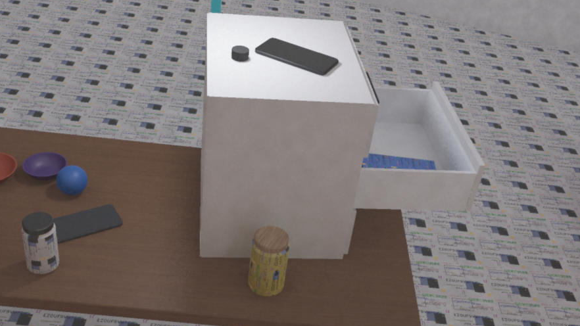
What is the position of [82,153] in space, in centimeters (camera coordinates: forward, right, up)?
(167.5, -50.5, 2.3)

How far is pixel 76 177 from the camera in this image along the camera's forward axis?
1.505 meters

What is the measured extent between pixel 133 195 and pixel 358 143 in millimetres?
564

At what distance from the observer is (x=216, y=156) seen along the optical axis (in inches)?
50.48

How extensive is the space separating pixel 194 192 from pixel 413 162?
50.7 centimetres

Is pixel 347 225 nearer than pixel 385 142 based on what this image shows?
Yes

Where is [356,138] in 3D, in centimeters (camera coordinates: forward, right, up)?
(128.9, 12.5, 4.6)

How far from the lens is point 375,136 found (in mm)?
1632

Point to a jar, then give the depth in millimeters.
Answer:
(268, 261), 1294 millimeters

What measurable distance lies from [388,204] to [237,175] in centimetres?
32.2

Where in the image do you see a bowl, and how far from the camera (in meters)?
[44, 165], 1.611 meters

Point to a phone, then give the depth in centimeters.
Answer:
(86,223), 145.9 centimeters

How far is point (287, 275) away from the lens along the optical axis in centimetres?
140.8

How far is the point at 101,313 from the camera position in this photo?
1304 millimetres

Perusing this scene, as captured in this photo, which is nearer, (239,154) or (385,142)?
(239,154)

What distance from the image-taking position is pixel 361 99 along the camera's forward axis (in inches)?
49.49

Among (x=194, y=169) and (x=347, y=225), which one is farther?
(x=194, y=169)

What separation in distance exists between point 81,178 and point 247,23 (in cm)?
49.8

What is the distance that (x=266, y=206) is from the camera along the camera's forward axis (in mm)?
1362

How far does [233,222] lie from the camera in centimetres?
137.9
